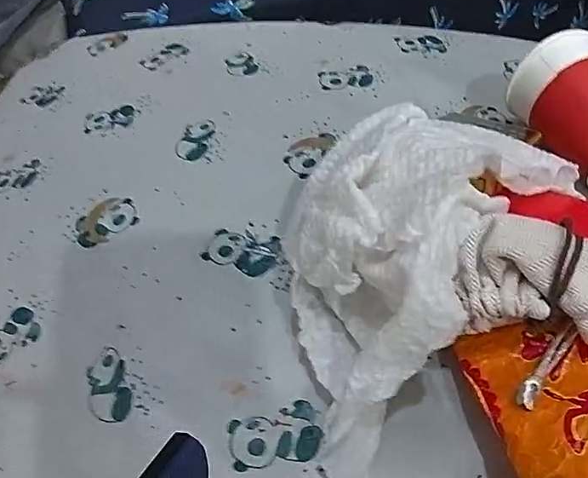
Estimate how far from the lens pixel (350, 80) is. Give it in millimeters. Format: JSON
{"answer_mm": 323}

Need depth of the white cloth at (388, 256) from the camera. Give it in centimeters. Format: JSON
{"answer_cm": 15.1}

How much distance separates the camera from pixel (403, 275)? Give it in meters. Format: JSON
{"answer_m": 0.145}

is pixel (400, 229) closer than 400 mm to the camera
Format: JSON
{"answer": true}

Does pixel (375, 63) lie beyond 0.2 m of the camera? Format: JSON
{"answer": true}

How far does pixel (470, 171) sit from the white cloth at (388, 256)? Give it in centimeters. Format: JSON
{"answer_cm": 4.0}

